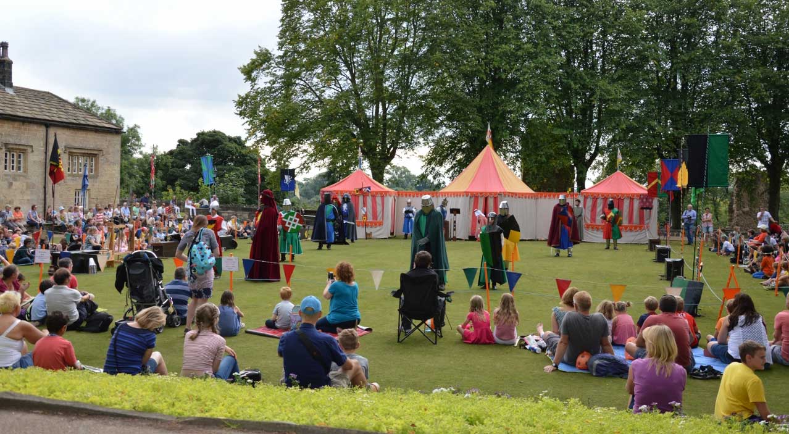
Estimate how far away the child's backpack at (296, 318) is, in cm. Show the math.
Edges: (296, 305), (296, 328)
Physical size: about 31.2 cm
Size in the image = 328 - 305 = 23 px
Focal length: about 700 px
Depth = focal length * physical size / size in the image = 700 * 31.2 / 23 = 949.6 cm
